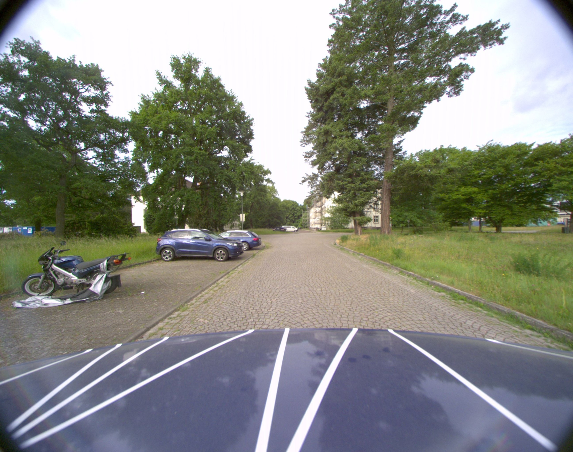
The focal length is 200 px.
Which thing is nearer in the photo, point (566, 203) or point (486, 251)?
point (486, 251)

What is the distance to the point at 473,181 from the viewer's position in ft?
78.6

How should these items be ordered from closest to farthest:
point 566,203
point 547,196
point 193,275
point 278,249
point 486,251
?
1. point 193,275
2. point 486,251
3. point 278,249
4. point 566,203
5. point 547,196

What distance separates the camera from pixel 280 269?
26.2 feet

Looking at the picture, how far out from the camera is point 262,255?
12833 mm

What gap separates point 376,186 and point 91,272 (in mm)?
22613

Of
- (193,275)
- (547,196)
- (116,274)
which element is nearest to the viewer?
(116,274)

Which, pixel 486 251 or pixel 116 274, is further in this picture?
pixel 486 251

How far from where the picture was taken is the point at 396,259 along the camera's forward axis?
8035mm

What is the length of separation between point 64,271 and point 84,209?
1142 inches

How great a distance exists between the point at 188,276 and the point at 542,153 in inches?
1329

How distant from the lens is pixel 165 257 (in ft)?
31.7

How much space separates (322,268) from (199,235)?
6.05m

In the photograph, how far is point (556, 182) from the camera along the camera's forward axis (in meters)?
19.2

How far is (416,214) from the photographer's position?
18890mm

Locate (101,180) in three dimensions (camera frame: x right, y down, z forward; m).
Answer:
(-17.40, -4.43, 18.84)

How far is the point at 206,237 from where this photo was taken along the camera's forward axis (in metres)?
9.77

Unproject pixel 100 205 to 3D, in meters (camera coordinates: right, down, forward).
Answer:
(-22.07, -2.69, 23.74)

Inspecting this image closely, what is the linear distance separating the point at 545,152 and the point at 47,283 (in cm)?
3593

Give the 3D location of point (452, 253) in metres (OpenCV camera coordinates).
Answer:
(7.07, 1.10, 8.63)

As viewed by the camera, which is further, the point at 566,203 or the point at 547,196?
the point at 547,196

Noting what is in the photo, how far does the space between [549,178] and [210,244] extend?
105 ft

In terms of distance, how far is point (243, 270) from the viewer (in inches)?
332
